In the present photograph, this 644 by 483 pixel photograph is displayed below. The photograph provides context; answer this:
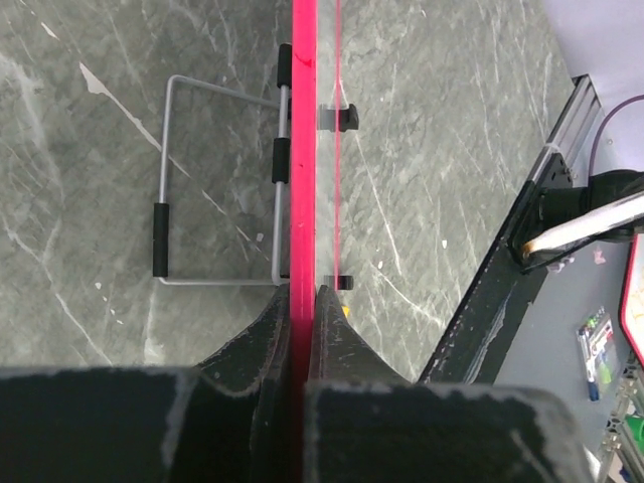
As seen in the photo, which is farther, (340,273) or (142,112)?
(340,273)

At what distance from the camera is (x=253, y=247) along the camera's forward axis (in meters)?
0.36

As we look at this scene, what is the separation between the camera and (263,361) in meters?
0.08

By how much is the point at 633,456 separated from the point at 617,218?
95.4 centimetres

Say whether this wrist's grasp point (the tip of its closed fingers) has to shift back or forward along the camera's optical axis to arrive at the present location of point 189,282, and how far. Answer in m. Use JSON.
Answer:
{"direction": "forward", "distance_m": 0.184}

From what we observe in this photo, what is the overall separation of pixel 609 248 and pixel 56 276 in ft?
2.81

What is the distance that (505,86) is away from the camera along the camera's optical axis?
1.941 feet

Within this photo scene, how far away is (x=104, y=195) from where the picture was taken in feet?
0.97

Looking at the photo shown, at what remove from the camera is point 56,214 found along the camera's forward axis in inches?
11.05

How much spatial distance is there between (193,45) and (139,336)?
0.22 metres

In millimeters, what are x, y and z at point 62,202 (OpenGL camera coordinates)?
(-169, 25, -283)

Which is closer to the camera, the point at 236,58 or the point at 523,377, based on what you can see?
the point at 236,58

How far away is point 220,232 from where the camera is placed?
1.141 feet

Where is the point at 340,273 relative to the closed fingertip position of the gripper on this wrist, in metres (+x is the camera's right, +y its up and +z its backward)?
(0.022, -0.012, -0.271)

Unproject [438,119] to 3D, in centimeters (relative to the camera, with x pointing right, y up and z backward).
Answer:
(13.6, 14.3, -50.7)

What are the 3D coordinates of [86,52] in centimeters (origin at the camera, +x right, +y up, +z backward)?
(-15.8, 12.6, -29.0)

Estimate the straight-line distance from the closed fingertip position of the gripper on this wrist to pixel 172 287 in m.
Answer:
0.21

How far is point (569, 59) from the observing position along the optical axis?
714mm

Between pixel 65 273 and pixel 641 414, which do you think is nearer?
pixel 65 273

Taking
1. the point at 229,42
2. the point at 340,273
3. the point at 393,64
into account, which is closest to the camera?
the point at 229,42

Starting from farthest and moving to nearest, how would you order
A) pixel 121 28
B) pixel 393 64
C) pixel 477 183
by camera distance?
pixel 477 183 → pixel 393 64 → pixel 121 28

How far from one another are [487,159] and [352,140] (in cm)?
23.2

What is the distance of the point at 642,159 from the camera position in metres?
0.80

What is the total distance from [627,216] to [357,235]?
270 millimetres

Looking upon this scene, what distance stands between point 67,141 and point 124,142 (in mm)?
35

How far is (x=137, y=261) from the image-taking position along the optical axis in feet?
1.02

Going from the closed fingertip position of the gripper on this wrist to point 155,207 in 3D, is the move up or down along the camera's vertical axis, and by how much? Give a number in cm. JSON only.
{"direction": "up", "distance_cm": 4.3}
